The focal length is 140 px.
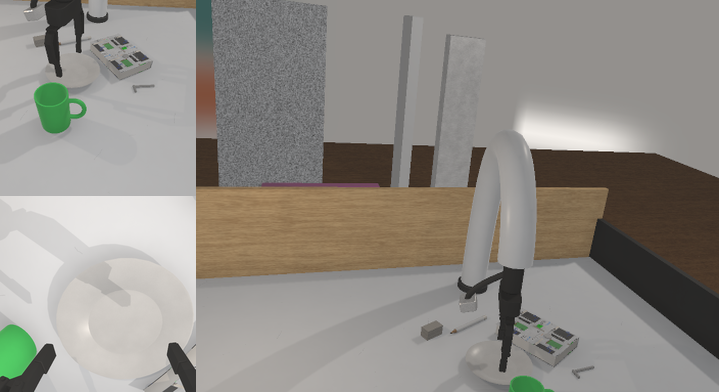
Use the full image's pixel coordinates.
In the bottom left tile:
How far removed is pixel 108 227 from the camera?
0.14 m

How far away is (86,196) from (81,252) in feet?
0.20

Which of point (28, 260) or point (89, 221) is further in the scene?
point (28, 260)

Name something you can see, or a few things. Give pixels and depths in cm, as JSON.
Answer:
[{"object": "mug", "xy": [2, 357], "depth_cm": 13.5}, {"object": "plate", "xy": [124, 318], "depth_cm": 15.8}]

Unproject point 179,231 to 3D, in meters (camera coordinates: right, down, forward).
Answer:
(0.084, -0.068, 0.125)

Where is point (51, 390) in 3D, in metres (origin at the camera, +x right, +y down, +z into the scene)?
(-0.099, 0.186, 0.231)

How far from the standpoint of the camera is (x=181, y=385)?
0.15 meters

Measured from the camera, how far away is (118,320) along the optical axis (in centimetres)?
16.0

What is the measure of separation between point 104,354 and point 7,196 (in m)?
0.25

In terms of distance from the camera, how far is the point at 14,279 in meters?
0.17

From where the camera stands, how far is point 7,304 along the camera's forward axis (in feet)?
0.60

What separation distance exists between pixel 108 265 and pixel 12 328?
6.42 inches

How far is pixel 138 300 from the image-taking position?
5.90 inches

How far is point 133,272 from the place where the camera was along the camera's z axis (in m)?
0.13

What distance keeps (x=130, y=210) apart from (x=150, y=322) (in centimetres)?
12.5

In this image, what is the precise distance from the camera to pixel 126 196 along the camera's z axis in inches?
4.85
